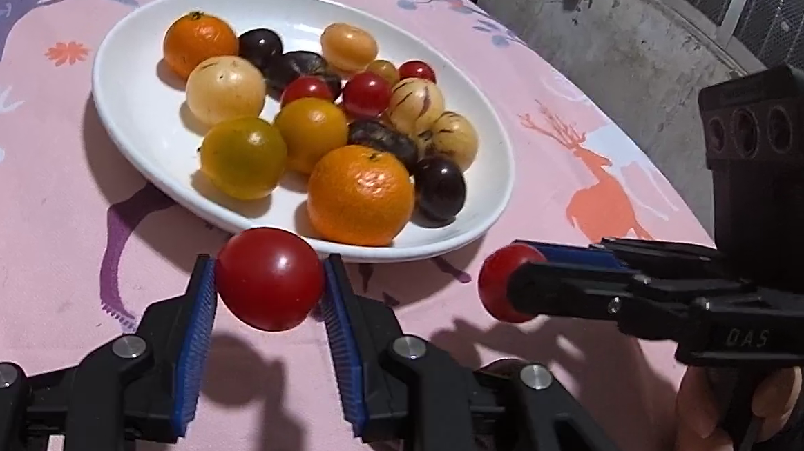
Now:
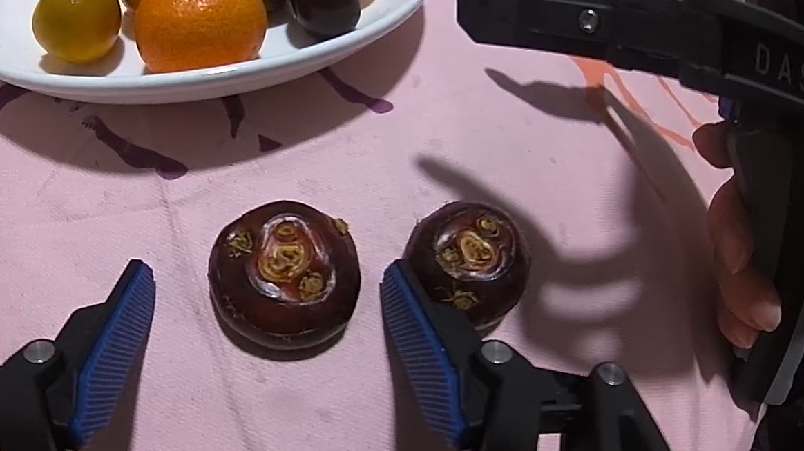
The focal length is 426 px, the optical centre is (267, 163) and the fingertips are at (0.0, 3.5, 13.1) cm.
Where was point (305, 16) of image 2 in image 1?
[426, 200]
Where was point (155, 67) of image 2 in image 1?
[327, 230]
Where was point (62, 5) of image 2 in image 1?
[248, 150]
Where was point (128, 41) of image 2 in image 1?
[282, 189]
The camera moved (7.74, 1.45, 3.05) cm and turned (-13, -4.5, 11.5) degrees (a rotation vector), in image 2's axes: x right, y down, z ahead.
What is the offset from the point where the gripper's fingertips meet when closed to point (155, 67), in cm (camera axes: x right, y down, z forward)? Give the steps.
Match in image 1: (327, 230)
Lens distortion: small
With the camera's turn undone = (327, 230) rotated by (13, 4.5, -11.5) degrees = (364, 117)
Parallax in x = 364 − 155 = 209 px
Pixels from centre = 364 − 267 = 97 px
Depth = (focal length × move right − pixels from centre × move ahead) / parallax = (426 × 7.74 − 97 × 3.05) / 209 = (3297.24 − 295.85) / 209 = 3001.39 / 209 = 14.4 cm
Right of the camera ≈ -4.0 cm
Down from the camera ≈ -3.4 cm
Offset = (right, down, depth) − fingertips = (-4.0, -3.4, 14.4) − (0.0, 3.5, 13.1) = (-4.0, -6.9, 1.3) cm
Between the fingers? no
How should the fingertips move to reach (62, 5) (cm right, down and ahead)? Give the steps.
Match in image 1: (248, 150)
Lens distortion: too large to triangulate
Estimated depth ≈ 14.0 cm
Right of the camera ≈ -7.8 cm
Down from the camera ≈ -6.0 cm
Offset = (right, down, depth) − fingertips = (-7.8, -6.0, 14.0) − (0.0, 3.5, 13.1) = (-7.8, -9.5, 0.9) cm
Between the fingers? no
